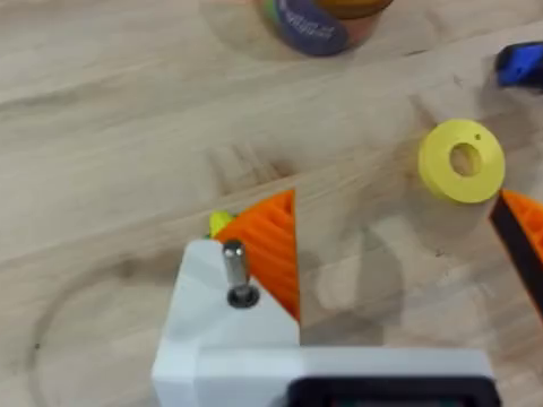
pixel 459,312 distance from viewpoint (cm) = 39.2
pixel 104,237 distance from viewpoint (cm) = 37.0
pixel 342,115 distance from viewpoint (cm) = 43.9
pixel 5,284 distance from viewpoint (cm) = 34.9
pixel 336,26 distance from viewpoint (cm) = 38.5
